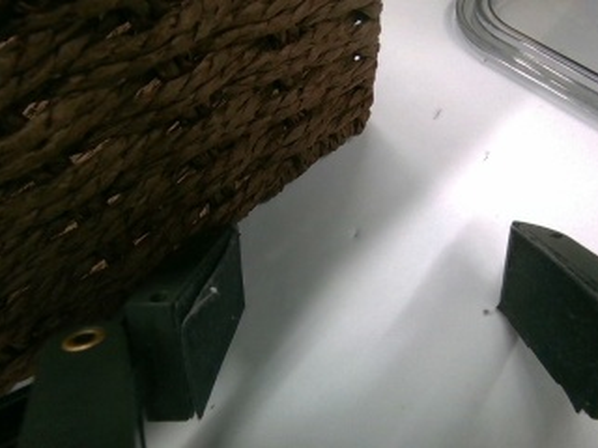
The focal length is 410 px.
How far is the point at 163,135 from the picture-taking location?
0.271ft

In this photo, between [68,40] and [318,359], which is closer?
[68,40]

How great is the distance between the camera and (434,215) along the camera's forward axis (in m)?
0.113

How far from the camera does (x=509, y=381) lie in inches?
3.54

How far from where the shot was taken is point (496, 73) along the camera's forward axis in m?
0.139

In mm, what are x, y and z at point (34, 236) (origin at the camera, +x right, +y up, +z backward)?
(-47, -2, -77)

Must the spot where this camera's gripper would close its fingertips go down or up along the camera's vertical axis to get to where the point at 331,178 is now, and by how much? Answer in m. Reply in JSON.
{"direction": "up", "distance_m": 0.021}

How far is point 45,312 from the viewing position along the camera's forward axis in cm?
8.7

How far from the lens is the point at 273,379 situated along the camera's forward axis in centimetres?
9.5

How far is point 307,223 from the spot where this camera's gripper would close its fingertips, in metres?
0.019

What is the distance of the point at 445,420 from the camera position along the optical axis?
8.7 centimetres

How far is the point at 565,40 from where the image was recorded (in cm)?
14.4

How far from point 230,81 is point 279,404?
2.81 inches

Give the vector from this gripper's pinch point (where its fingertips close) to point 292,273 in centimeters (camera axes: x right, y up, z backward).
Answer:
(-2.1, -0.6, 0.4)

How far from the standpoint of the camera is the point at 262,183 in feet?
0.355

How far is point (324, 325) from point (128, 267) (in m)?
0.048

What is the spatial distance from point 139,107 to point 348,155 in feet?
0.221

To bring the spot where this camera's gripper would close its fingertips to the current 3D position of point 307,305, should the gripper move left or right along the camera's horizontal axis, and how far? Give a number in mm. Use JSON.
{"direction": "left", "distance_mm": 18}

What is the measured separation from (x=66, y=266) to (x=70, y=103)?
3.5 cm

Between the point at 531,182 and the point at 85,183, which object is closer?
the point at 85,183

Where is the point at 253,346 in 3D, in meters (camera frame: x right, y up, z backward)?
(-0.011, -0.030, -0.100)

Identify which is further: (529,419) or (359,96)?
(359,96)

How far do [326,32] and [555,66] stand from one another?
98 mm

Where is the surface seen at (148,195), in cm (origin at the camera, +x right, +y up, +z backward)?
(-3.1, 0.6, -8.8)

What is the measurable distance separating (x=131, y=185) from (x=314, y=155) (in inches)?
2.06

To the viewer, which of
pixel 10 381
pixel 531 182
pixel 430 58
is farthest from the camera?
pixel 430 58

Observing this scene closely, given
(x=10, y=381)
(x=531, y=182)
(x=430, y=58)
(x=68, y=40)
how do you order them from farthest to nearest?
(x=430, y=58), (x=531, y=182), (x=10, y=381), (x=68, y=40)
